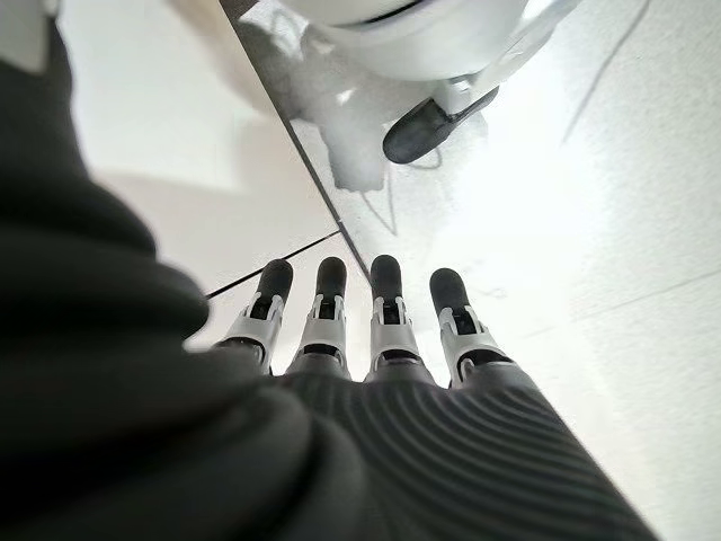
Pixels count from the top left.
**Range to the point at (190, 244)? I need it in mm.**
255 millimeters or so.

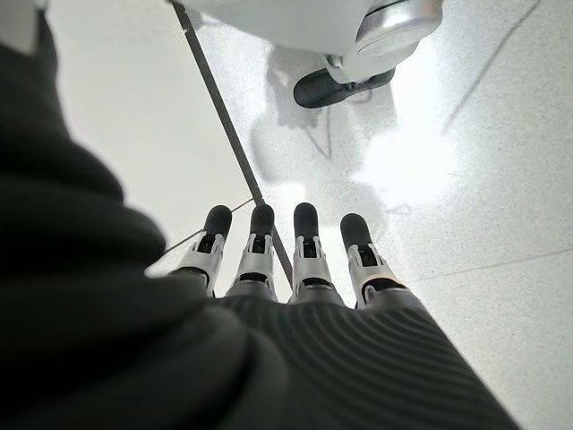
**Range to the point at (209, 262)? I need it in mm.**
101 millimeters or so.

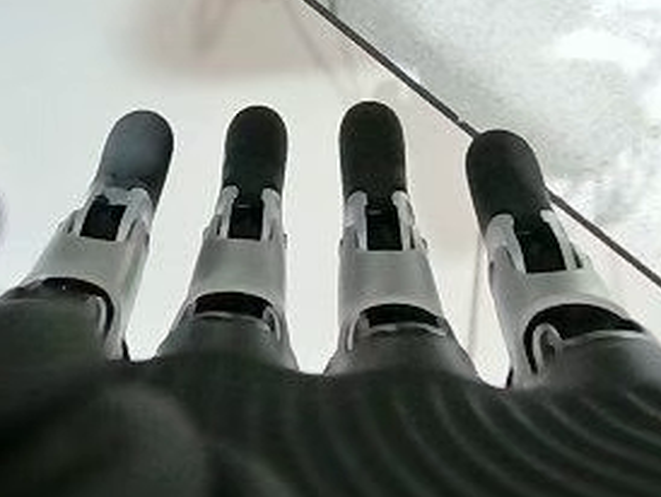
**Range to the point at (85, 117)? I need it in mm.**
272 millimeters or so.

